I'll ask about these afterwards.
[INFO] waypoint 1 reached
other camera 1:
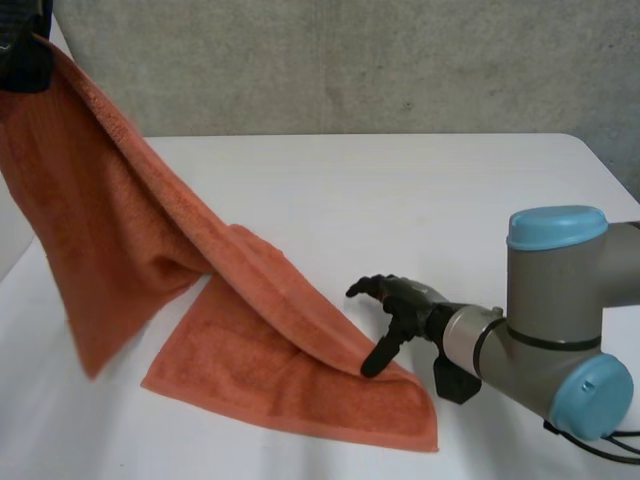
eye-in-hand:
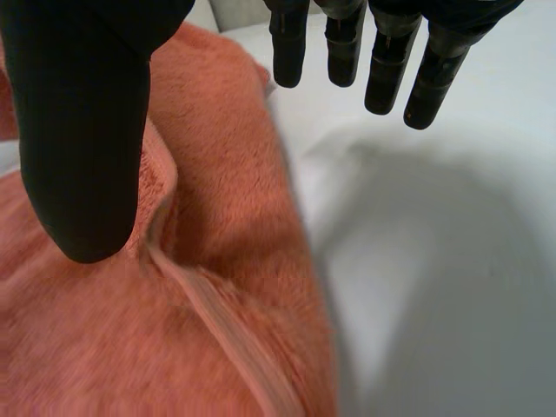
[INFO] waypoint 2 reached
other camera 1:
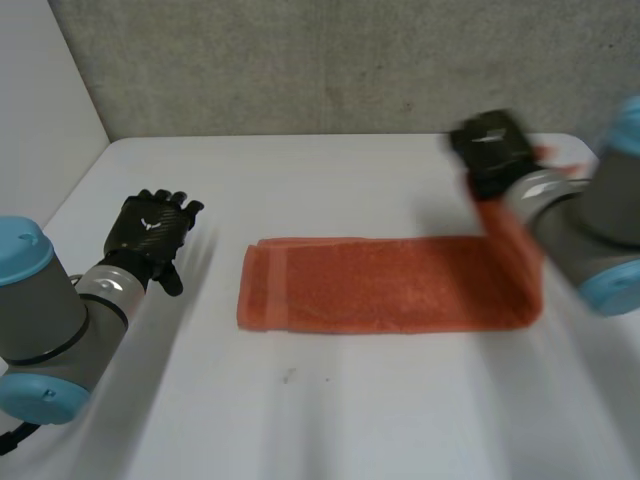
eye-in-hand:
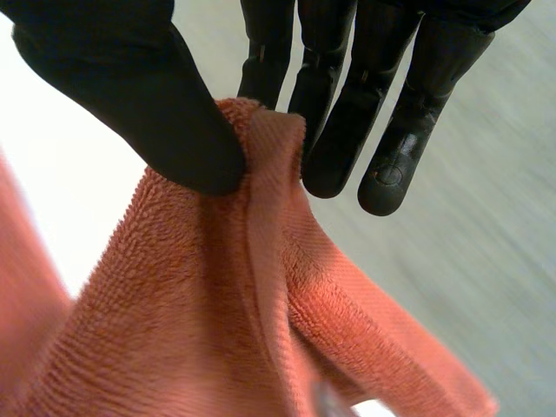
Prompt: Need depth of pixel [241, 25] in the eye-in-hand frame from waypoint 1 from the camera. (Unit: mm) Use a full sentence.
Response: Pixel [241, 25] in the eye-in-hand frame from waypoint 1 sits 865 millimetres from the camera.

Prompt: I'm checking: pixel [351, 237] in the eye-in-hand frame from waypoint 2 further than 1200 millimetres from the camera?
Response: No.

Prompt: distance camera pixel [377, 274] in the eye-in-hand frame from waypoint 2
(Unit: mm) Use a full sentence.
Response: The distance between the lens and pixel [377, 274] in the eye-in-hand frame from waypoint 2 is 557 millimetres.

